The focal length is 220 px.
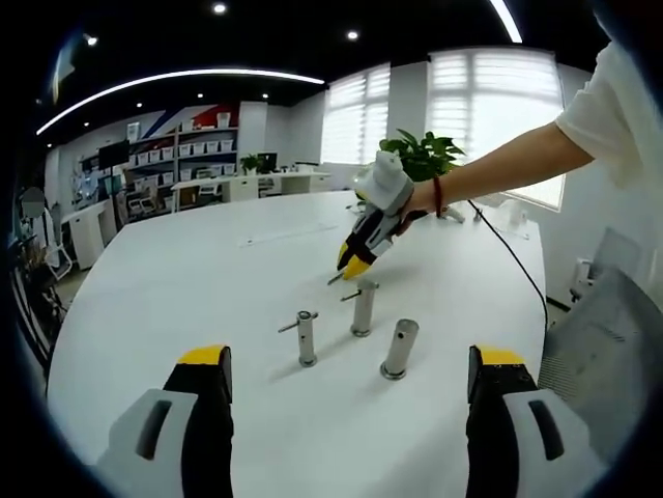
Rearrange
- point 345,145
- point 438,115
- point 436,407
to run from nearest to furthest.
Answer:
point 436,407 < point 438,115 < point 345,145

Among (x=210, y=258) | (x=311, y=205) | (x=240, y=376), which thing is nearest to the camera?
(x=240, y=376)

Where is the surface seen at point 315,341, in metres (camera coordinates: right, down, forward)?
(-0.034, 0.099, 0.229)

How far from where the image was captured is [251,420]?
129 mm

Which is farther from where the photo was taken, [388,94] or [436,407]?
[388,94]

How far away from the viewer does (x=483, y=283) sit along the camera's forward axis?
0.368 meters

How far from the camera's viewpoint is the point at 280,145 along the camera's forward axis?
198.08 inches

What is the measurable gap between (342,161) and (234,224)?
3.561 metres

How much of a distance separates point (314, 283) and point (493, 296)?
0.319 m

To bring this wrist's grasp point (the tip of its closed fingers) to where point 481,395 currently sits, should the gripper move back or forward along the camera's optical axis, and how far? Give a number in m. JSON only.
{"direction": "back", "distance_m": 0.055}

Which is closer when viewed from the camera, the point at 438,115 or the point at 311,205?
the point at 311,205

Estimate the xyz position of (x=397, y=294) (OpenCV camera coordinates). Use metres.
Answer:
(0.080, 0.064, 0.329)

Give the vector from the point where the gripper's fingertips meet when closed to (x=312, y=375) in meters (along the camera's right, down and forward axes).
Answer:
(-0.036, 0.059, 0.071)

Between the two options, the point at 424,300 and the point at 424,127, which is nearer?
the point at 424,300

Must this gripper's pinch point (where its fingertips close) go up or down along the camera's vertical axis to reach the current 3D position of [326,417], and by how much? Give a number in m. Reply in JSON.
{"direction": "down", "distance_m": 0.079}

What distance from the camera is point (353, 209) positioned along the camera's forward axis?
85.9cm

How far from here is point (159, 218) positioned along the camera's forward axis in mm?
676

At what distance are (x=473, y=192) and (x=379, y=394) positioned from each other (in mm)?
287

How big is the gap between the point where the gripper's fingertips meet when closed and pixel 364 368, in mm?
102

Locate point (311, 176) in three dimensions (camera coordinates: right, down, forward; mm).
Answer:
(-527, -1160, 3172)

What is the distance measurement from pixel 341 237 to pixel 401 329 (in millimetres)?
406

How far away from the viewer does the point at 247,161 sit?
9.719 ft

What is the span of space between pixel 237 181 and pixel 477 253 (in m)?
2.886

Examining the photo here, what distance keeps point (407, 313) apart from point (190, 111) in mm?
5873

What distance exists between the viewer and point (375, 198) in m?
0.292

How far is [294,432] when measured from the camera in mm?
127

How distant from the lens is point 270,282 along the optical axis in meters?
0.334
